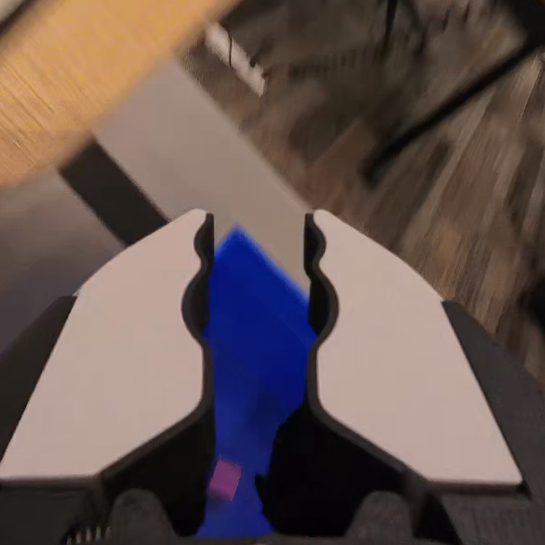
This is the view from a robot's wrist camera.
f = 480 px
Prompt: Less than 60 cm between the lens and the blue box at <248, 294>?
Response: yes

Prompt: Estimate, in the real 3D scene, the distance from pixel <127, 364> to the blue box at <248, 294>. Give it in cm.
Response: 25.5 cm

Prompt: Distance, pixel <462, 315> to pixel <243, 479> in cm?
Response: 30.4 cm

